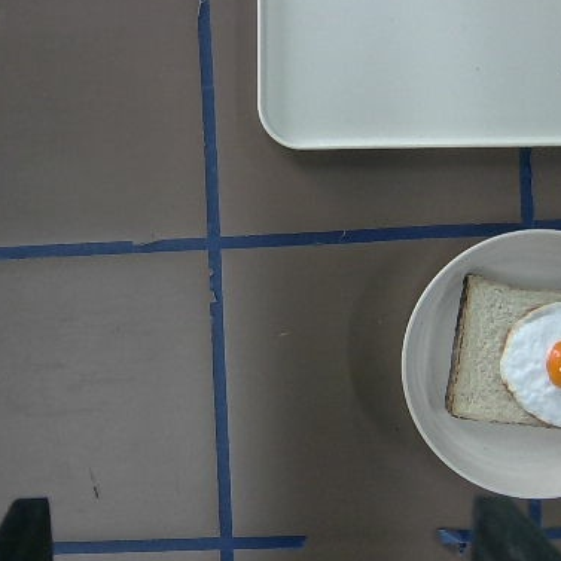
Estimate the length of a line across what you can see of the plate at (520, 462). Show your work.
Actual span ~ 20.0 cm
Edges: (537, 229), (537, 497)
Span in the image = 497 - 229 = 268 px
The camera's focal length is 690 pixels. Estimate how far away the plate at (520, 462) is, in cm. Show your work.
Distance = focal length * actual span / span in the image = 690 * 20.0 / 268 = 51.5 cm
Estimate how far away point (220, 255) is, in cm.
54.0
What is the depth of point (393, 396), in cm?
53.8
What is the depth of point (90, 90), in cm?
54.0
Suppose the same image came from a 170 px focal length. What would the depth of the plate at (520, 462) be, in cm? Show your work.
Distance = focal length * actual span / span in the image = 170 * 20.0 / 268 = 12.7 cm
